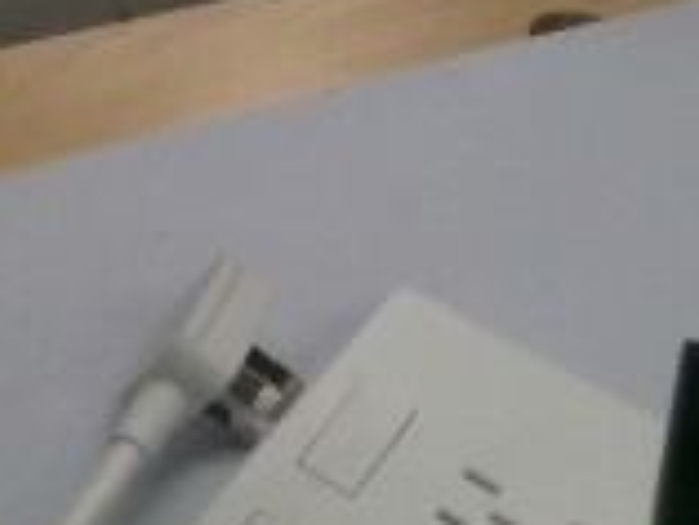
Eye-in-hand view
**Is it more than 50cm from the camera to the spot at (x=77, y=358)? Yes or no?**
no

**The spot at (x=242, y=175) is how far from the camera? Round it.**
31cm

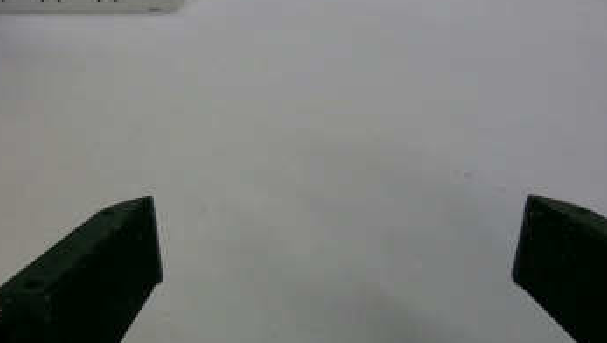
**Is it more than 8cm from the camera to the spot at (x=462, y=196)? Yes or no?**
yes

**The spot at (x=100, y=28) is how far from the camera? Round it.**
27cm

